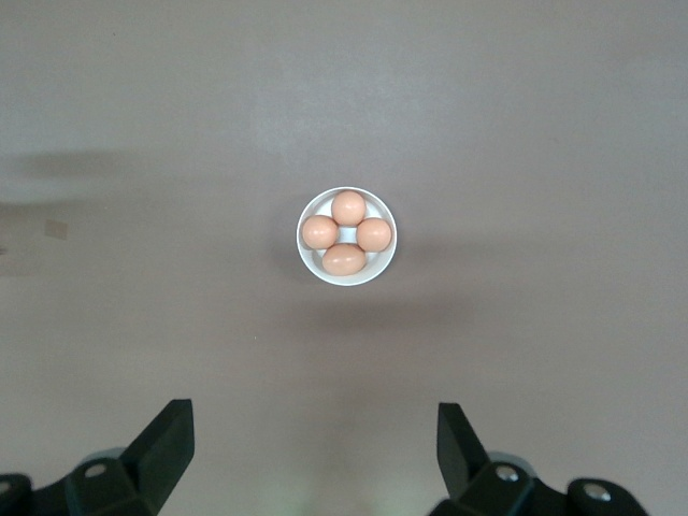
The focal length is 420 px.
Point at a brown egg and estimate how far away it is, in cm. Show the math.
Pixel: (345, 258)
Edges: (323, 260), (364, 260)
Span in the image = 364 - 323 = 41 px
Physical span ≈ 5.1 cm
Distance = focal length × physical span / span in the image = 420 × 5.1 / 41 = 52.2 cm
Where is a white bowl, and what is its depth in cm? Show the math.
Pixel: (320, 204)
Edges: (297, 236), (396, 236)
Span in the image = 396 - 297 = 99 px
Physical span ≈ 11.9 cm
Distance = focal length × physical span / span in the image = 420 × 11.9 / 99 = 50.5 cm
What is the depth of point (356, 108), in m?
0.509
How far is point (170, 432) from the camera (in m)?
0.130
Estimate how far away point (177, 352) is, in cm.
58.7
